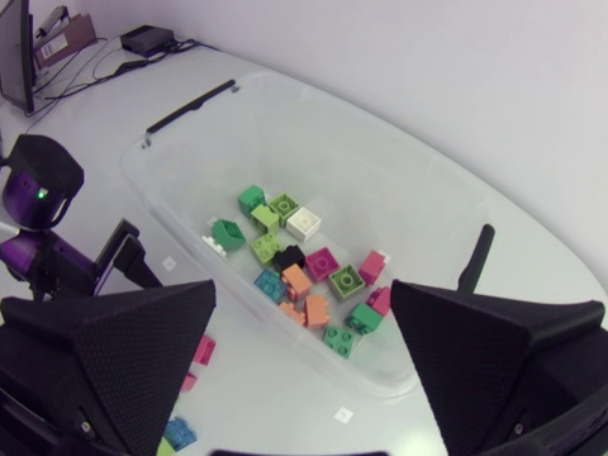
whats closer to the camera the container at <445, 253> or the surface at <281, 199>
Options: the surface at <281, 199> | the container at <445, 253>
the container at <445, 253>
Say whether the surface at <219, 423> sits closer to the lens than the surface at <139, 139> does.
Options: No | Yes
No
What distance is the surface at <184, 314> from the camera at?
Options: 12.2 cm | 7.7 cm
7.7 cm
Figure out whether the surface at <374, 70> or the surface at <362, 212> is nearer the camera.
Options: the surface at <362, 212> | the surface at <374, 70>
the surface at <362, 212>
From this vantage point, how far off is the surface at <145, 270>?
Options: 52.5 cm | 114.9 cm | 251.1 cm | 24.0 cm
24.0 cm
Tell me how far it is between the surface at <374, 70> and the surface at <184, 314>.
Options: 54.5 cm | 99.7 cm
54.5 cm
